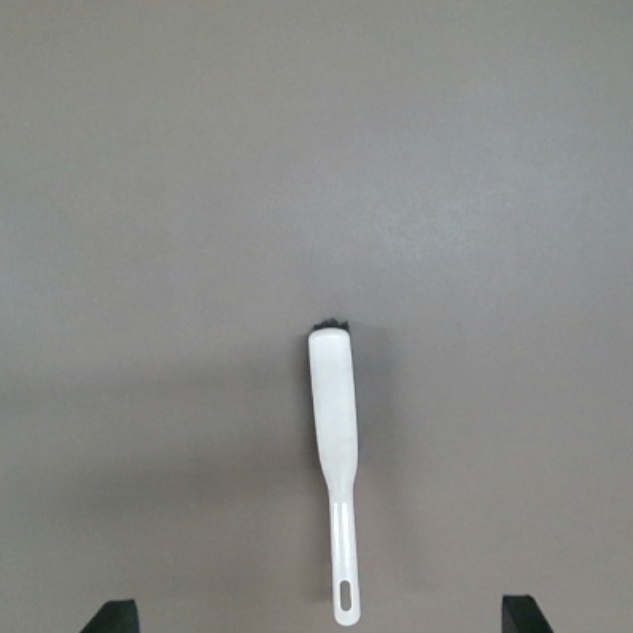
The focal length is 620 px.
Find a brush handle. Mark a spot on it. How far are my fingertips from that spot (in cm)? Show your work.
Where the fingertips would meet: at (321, 608), depth ≈ 16.4 cm
Brush handle: at (342, 509), depth ≈ 59.0 cm
Forward = object depth - fingertip depth = 59.0 - 16.4 = 42.6 cm
Right of the fingertips ≈ -0.8 cm
Down from the fingertips ≈ 6.0 cm
Total distance = sqrt(forward^2 + right^2 + down^2) = sqrt(42.6^2 + (-0.8)^2 + 6.0^2) = 43.0 cm
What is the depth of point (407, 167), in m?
0.58
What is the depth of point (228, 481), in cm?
63.5
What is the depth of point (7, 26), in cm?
55.6
